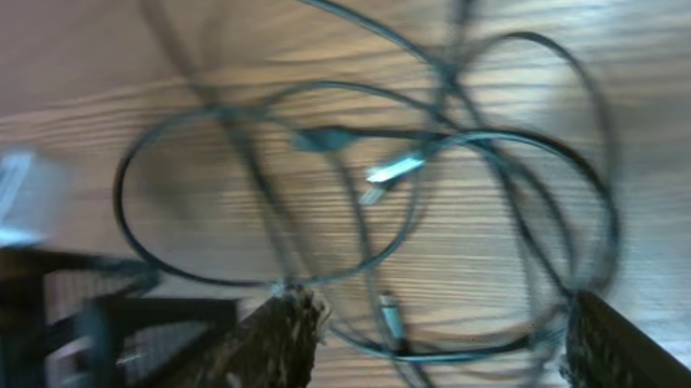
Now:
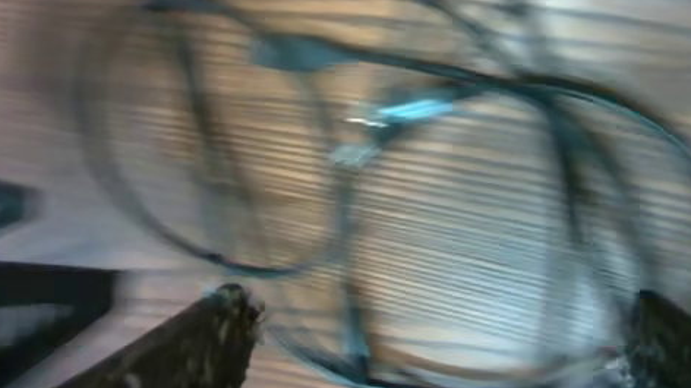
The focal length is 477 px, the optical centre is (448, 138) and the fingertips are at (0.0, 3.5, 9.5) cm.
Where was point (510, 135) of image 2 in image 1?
[467, 168]
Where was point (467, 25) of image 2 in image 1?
[425, 104]
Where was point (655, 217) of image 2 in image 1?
[566, 204]
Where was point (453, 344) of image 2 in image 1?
[462, 319]
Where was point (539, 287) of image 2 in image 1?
[509, 266]
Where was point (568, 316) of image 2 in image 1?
[535, 283]
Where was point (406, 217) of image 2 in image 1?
[411, 235]
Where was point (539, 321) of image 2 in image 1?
[516, 290]
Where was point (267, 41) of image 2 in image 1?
[301, 134]
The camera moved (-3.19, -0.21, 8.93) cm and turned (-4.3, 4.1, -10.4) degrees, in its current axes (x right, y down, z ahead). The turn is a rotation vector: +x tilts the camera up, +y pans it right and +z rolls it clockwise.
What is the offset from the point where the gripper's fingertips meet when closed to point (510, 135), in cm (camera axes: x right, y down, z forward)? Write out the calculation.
In image 1: (467, 168)
Lens distortion: small
Without the rotation = (467, 168) rotated by (4.3, -4.1, 10.4) degrees = (431, 132)
Disparity in x = 431 − 510 = -79 px
Pixels from centre = 431 − 448 = -17 px
Depth = (focal length × move right − pixels from centre × move ahead) / disparity = (477 × (-3.19) − (-17) × 8.93) / (-79) = (-1521.63 − (-151.81)) / (-79) = -1369.82 / (-79) = 17.3 cm
Right of the camera = (x − centre x) × depth / focal length = (510 − 448) × 17.3 / 477 = 2.2 cm
Down from the camera = (y − centre y) × depth / focal length = (135 − 138) × 17.3 / 477 = -0.1 cm
From the fingertips = (right, down, depth) − fingertips = (2.2, -0.1, 17.3) − (0.0, 3.5, 9.5) = (2.2, -3.6, 7.8) cm
Would the fingertips close on that exact spot? no
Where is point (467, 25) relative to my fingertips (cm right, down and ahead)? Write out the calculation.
In image 1: (425, 104)
Lens distortion: small
Without the rotation = (425, 104) rotated by (4.3, -4.1, 10.4) degrees = (400, 61)
Disparity in x = 400 − 467 = -67 px
Pixels from centre = 400 − 448 = -48 px
Depth = (focal length × move right − pixels from centre × move ahead) / disparity = (477 × (-3.19) − (-48) × 8.93) / (-67) = (-1521.63 − (-428.64)) / (-67) = -1092.99 / (-67) = 16.3 cm
Right of the camera = (x − centre x) × depth / focal length = (467 − 448) × 16.3 / 477 = 0.6 cm
Down from the camera = (y − centre y) × depth / focal length = (25 − 138) × 16.3 / 477 = -3.9 cm
From the fingertips = (right, down, depth) − fingertips = (0.6, -3.9, 16.3) − (0.0, 3.5, 9.5) = (0.6, -7.4, 6.8) cm
Would the fingertips close on that exact spot? no
